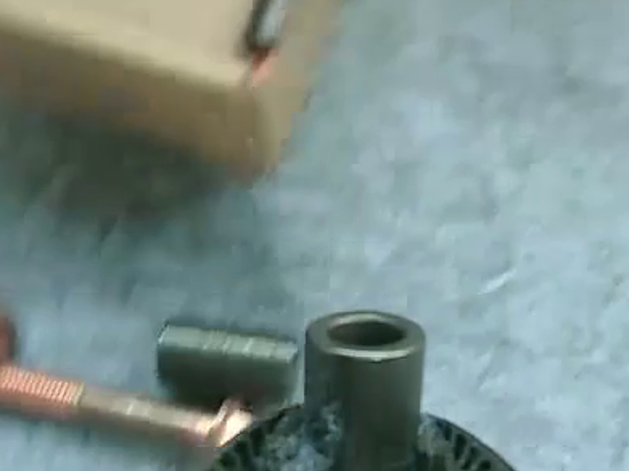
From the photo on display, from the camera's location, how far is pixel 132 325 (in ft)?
0.663

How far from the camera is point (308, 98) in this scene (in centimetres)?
21.6

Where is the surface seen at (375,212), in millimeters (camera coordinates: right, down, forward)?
(17, -6, 206)

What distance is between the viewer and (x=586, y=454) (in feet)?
0.606

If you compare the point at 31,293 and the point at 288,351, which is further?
the point at 31,293

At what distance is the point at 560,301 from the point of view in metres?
0.196

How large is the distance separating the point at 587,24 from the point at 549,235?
0.221 feet

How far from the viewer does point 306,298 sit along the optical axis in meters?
0.201

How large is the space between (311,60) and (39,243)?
9.0cm

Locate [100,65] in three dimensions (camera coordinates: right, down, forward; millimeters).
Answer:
(-47, -38, 173)

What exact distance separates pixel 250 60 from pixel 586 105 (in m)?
0.099

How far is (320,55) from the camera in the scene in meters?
0.216

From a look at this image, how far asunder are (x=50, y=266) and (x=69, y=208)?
0.055 feet

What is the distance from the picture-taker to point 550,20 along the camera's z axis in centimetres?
21.9

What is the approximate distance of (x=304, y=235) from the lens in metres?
0.206

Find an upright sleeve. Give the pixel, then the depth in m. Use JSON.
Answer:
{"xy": [362, 373], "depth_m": 0.102}

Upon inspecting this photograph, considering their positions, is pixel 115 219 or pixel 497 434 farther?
pixel 115 219
